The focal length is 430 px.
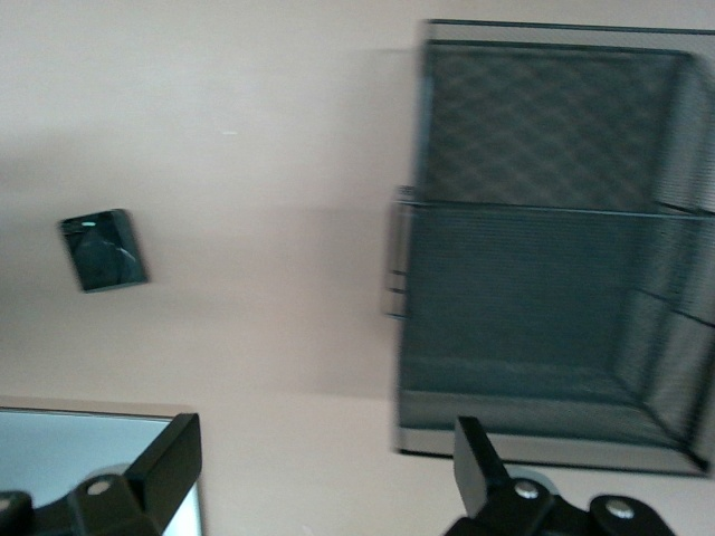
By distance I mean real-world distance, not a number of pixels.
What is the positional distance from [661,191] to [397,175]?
0.847 feet

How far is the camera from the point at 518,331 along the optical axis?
463 millimetres

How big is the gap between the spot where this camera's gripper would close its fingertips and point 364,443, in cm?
38.4

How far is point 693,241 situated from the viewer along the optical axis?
0.37 m

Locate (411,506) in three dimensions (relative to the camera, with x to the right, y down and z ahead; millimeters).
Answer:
(64, 295, 536)

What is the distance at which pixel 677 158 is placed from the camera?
40.1 cm

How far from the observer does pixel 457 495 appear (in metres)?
0.53

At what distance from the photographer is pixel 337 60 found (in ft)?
1.34

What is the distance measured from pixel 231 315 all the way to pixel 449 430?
10.45 inches

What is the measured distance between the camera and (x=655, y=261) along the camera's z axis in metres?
0.43

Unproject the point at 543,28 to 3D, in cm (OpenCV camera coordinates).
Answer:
(15.4, -20.3, 35.9)

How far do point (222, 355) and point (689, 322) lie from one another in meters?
0.46

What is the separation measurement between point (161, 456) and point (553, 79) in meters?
0.43

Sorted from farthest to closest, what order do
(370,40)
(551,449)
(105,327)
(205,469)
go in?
(205,469)
(105,327)
(370,40)
(551,449)

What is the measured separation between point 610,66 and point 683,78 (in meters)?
0.07

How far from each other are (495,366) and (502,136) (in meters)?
0.24

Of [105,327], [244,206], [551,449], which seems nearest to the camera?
[551,449]

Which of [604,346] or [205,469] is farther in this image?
[205,469]

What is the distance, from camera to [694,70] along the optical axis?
0.39m

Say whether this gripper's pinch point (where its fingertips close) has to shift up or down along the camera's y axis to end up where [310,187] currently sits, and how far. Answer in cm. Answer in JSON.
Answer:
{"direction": "up", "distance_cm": 14.4}

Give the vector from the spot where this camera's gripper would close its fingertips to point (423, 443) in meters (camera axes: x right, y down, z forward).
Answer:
(0.062, 0.081, 0.183)

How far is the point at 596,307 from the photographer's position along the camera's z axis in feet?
1.48

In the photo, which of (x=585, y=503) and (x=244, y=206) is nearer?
(x=244, y=206)

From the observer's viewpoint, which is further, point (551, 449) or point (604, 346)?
point (604, 346)

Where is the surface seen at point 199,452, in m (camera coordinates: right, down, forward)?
(-0.056, 0.064, 0.151)

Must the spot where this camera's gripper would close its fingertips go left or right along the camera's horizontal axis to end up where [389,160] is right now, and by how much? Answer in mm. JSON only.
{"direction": "right", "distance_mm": 40}

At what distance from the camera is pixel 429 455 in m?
0.34
